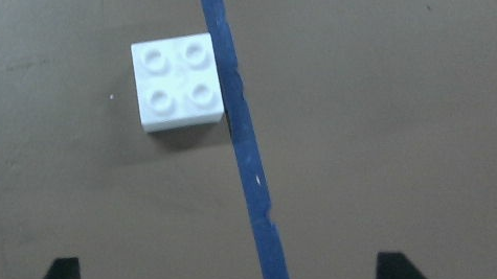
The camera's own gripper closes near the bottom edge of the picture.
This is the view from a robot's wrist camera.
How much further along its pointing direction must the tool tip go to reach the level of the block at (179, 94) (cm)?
3.2
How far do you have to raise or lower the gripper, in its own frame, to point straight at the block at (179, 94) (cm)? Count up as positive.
5.3
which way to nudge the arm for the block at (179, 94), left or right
left
